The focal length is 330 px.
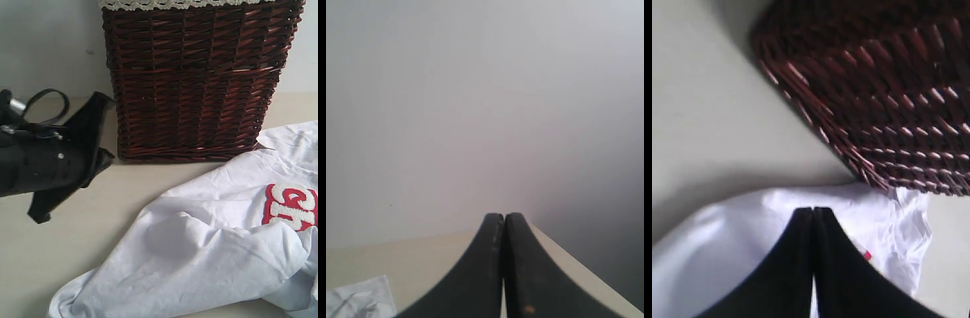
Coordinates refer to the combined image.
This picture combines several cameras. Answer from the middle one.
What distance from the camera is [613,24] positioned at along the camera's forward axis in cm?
73.2

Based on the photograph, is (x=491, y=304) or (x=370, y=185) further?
(x=370, y=185)

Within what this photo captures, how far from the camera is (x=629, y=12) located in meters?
0.736

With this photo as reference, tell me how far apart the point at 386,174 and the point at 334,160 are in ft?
0.316

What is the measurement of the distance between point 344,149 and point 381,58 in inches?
7.27

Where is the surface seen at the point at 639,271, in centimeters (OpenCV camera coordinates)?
(45.4, 32.9, 95.7)

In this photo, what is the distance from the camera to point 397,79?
0.630 m

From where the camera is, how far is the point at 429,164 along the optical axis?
693 mm

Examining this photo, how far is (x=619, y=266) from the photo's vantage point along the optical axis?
0.929 m

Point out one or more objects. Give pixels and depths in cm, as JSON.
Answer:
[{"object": "shirt", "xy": [345, 301], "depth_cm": 51.0}]

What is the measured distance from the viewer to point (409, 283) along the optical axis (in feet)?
1.852

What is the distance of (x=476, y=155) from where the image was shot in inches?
28.32

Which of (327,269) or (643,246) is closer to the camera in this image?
(327,269)

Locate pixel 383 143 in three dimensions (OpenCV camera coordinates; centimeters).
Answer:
(-19.9, -3.1, 65.5)

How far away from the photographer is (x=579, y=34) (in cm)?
71.5

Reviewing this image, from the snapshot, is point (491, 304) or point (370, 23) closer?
point (491, 304)

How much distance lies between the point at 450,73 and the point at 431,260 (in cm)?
36.6

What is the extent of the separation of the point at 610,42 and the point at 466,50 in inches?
13.58
